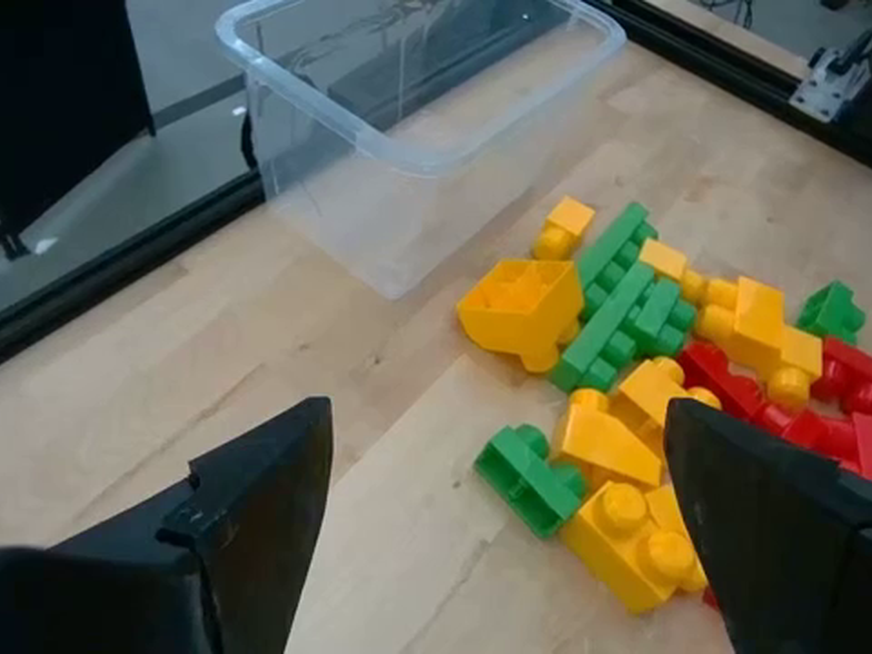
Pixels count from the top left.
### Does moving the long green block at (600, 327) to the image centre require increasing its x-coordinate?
no

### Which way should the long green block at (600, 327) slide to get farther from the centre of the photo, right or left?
right

